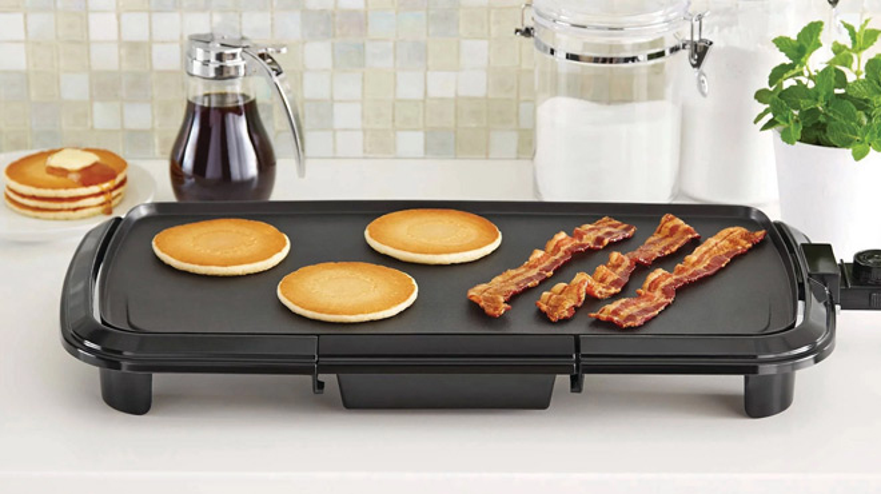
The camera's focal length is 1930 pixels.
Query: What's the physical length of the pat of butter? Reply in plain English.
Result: It comes to about 5 centimetres.
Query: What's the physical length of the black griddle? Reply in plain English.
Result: It comes to about 58 centimetres.
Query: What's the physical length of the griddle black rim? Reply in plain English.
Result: It comes to about 56 centimetres.
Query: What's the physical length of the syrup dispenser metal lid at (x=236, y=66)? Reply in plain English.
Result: It comes to about 15 centimetres.
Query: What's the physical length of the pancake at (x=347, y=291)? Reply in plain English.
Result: It comes to about 11 centimetres.
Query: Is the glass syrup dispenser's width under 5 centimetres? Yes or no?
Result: no
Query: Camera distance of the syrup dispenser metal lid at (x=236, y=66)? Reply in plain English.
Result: It's roughly 172 centimetres from the lens.
